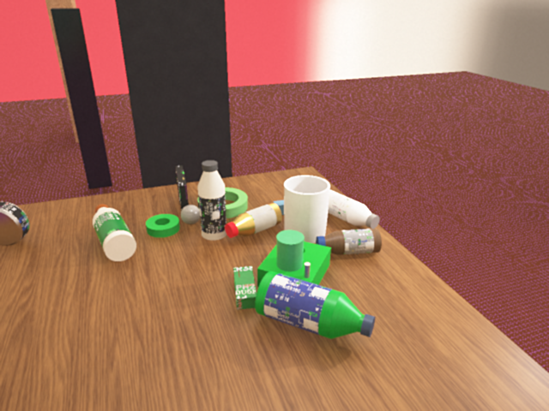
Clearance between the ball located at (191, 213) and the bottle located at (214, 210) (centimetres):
2.2
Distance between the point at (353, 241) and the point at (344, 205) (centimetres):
13.9
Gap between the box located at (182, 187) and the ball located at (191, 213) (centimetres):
0.9
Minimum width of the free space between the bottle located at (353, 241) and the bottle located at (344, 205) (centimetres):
3.6
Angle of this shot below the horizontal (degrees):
27
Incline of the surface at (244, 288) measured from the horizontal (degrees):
0
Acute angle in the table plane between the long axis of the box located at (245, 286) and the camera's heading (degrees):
8
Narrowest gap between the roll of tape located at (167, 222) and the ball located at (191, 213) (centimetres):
0.6
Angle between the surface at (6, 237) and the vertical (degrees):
0
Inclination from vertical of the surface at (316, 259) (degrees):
90
